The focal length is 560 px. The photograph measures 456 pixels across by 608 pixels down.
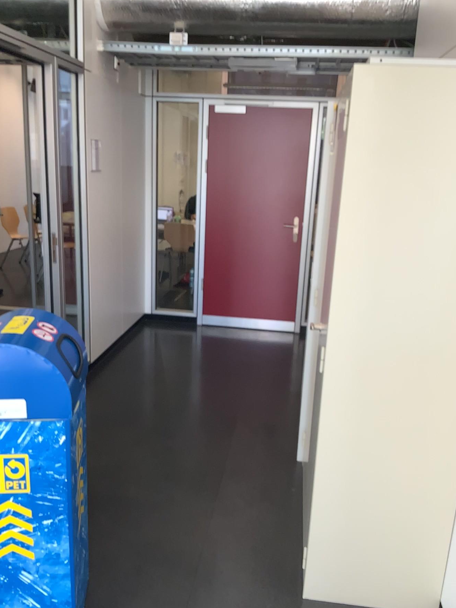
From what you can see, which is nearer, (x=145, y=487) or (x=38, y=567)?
(x=38, y=567)

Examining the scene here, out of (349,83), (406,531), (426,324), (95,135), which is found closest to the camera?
(349,83)

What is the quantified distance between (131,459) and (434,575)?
163 cm

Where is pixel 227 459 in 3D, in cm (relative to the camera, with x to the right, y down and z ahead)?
(0, 86, 308)

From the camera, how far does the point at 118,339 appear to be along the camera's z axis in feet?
16.0

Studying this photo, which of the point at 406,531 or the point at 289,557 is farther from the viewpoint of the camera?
the point at 289,557

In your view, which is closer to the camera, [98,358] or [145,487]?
[145,487]

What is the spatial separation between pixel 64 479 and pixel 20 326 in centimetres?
48

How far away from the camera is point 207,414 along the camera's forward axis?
3612 mm

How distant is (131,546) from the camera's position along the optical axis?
2346 millimetres

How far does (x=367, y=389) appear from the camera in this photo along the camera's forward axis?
1.90 meters

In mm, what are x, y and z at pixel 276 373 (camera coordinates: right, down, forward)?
(386, 550, 4410)

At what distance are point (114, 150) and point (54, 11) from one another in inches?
41.3

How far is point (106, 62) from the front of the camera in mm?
4222

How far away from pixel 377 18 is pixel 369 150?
2441 mm

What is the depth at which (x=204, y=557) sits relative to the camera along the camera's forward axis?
231 centimetres

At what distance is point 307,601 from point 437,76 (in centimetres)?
188

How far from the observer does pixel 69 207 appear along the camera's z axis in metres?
3.90

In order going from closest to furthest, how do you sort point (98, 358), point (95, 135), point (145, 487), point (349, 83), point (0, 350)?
point (0, 350) < point (349, 83) < point (145, 487) < point (95, 135) < point (98, 358)

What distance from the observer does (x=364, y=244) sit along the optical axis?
1.79 m

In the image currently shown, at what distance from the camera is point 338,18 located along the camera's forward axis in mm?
3707

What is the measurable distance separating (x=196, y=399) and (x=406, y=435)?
210cm

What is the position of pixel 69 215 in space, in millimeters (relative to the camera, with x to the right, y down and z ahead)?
(-1107, -618, 3907)
